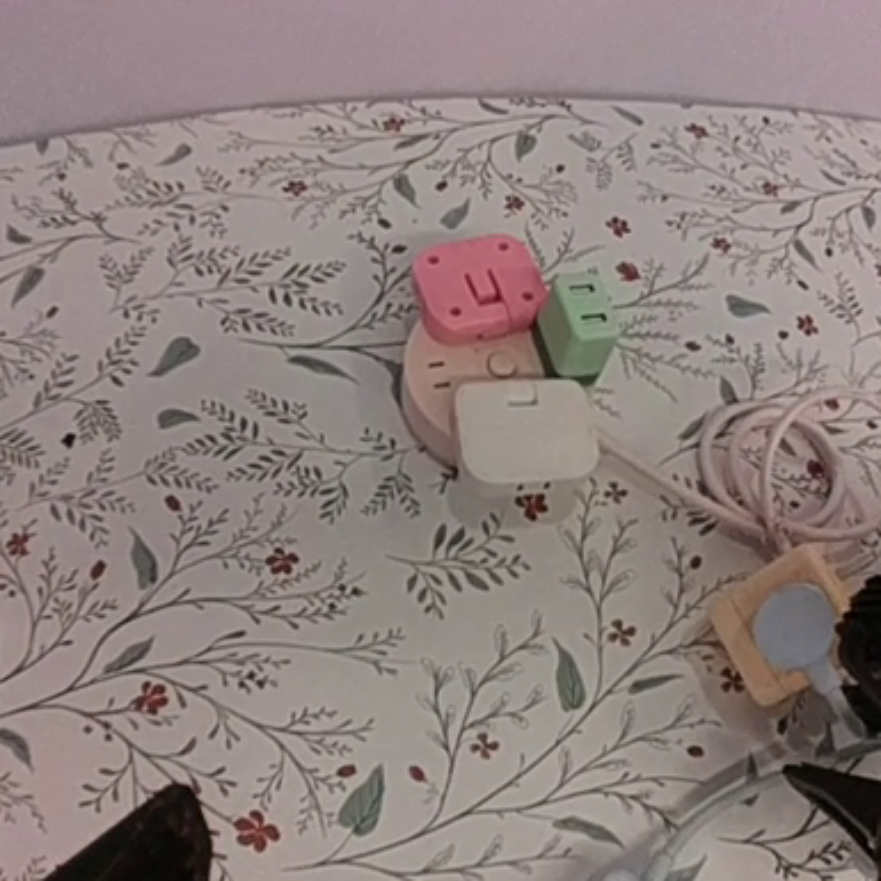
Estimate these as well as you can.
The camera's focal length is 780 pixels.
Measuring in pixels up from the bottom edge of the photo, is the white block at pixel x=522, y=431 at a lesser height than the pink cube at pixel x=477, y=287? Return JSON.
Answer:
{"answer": "yes"}
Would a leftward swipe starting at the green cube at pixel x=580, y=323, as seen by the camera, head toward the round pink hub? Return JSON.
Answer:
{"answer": "yes"}
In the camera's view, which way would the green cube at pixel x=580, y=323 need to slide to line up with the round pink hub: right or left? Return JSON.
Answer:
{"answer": "left"}
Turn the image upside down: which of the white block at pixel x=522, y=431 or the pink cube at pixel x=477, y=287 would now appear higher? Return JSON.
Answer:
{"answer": "the white block"}
